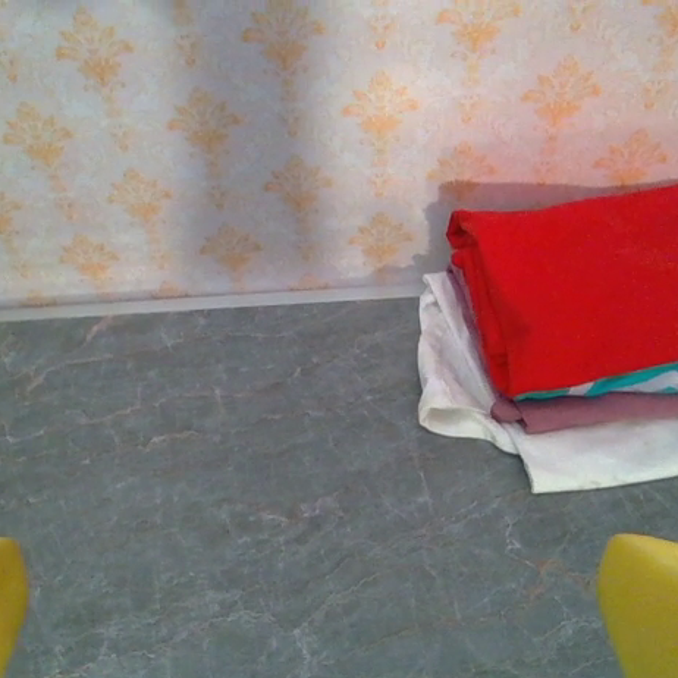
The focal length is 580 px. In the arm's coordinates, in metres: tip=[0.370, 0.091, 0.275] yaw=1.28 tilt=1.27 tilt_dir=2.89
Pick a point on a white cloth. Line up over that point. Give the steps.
White cloth: pixel (633, 451)
Spot straight below the gripper: below the image
Offset right in the image ~ 0.194 m
Offset up in the image ~ 0.190 m
Image right, in the arm's axes = (cos(yaw), sin(yaw)) = (cos(1.28), sin(1.28)) = (0.287, 0.958)
Image up, in the arm's axes = (-sin(yaw), cos(yaw)) = (-0.958, 0.287)
Move = offset right * image right + offset up * image up = 0.194 * (0.287, 0.958) + 0.190 * (-0.958, 0.287) = (-0.126, 0.240) m
New position = tip + move = (0.370, 0.091) + (-0.126, 0.240) = (0.244, 0.331) m
Distance to move = sqrt((-0.126)**2 + 0.240**2) = 0.271 m
Lined up before moving (within 0.02 m)? 0.271 >= 0.02, so no
